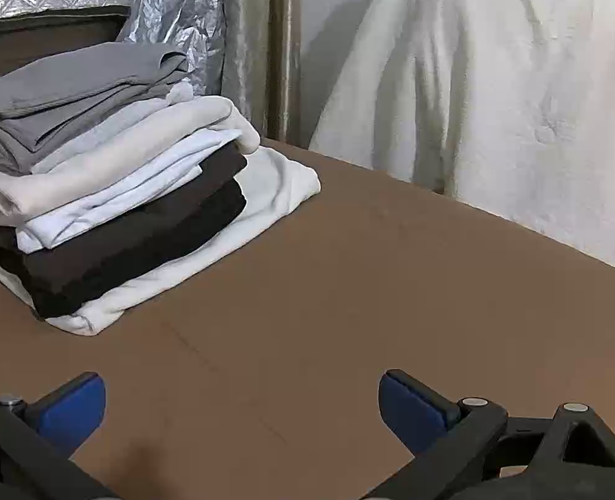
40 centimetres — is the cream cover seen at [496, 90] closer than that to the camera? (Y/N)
N
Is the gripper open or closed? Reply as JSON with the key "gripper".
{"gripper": "open"}
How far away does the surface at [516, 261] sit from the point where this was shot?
approximately 72.3 centimetres
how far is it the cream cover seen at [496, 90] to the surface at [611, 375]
approximately 68.2 centimetres
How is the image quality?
Fairly clear, slightly soft
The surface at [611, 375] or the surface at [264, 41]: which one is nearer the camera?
the surface at [611, 375]
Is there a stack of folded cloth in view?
Yes, there is a stack of folded cloth on the left.
